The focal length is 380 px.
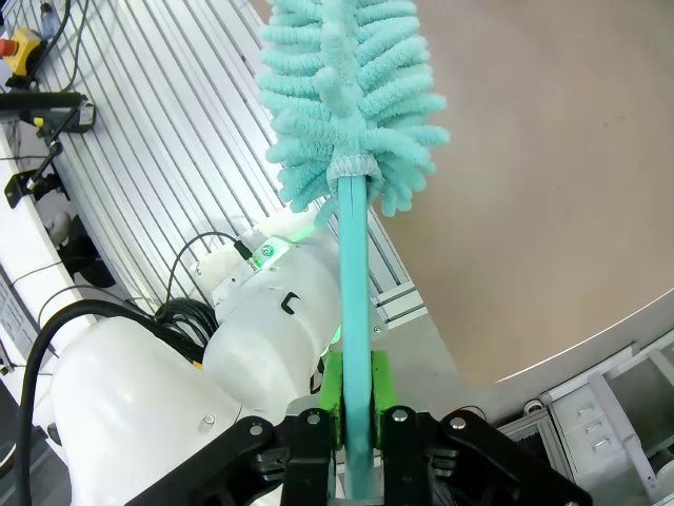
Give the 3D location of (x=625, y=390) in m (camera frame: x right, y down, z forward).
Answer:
(1.213, 0.513, 1.155)

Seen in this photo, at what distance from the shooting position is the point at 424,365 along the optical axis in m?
1.34

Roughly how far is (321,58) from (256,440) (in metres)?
0.12

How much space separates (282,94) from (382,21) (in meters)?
0.05

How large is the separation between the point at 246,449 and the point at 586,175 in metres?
0.38

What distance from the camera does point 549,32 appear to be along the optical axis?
0.27 m

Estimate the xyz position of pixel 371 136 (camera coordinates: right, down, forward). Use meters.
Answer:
(0.015, -0.042, 0.122)

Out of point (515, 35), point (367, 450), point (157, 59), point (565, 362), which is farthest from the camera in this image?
point (565, 362)

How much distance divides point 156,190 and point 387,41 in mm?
529

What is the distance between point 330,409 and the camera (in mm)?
106

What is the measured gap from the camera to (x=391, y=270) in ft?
1.66

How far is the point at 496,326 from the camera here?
0.39 metres

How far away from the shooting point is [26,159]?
52.2 cm

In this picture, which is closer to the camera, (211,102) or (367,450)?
(367,450)

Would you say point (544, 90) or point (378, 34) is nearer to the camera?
point (378, 34)

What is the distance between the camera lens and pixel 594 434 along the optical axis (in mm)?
1026

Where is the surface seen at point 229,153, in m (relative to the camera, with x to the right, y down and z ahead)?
(-0.136, -0.155, 0.516)

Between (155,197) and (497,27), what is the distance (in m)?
0.53

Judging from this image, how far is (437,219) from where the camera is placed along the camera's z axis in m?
0.37

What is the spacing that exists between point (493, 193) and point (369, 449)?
0.30 metres

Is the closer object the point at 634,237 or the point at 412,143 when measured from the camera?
the point at 412,143

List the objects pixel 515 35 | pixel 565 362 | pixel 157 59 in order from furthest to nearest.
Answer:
1. pixel 565 362
2. pixel 157 59
3. pixel 515 35

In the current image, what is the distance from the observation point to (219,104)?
49.2 centimetres
